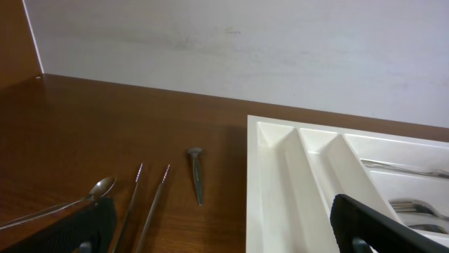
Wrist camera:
If the camera image is displayed rotated a half-turn, which side, left or right, would the fork at (403, 204) be on relative to the spoon at (102, 188)?
left

From the camera's view, which of left or right makes the statement 'the spoon at (102, 188) lies to the ___ of the fork at (403, 204)' true?
left

